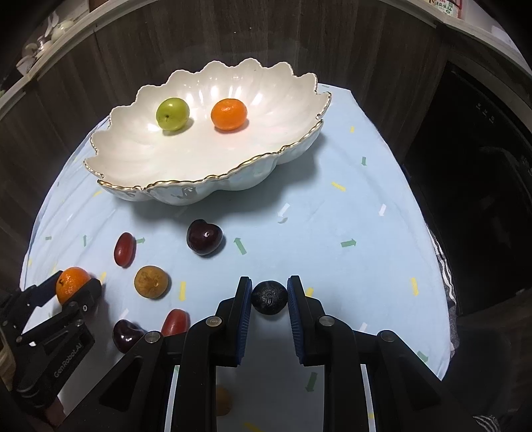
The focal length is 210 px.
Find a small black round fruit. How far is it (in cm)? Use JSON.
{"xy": [269, 296], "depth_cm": 11.0}
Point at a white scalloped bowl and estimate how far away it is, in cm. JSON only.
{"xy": [186, 160], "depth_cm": 21.4}
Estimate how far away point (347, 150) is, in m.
0.220
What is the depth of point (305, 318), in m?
0.078
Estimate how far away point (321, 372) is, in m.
0.115
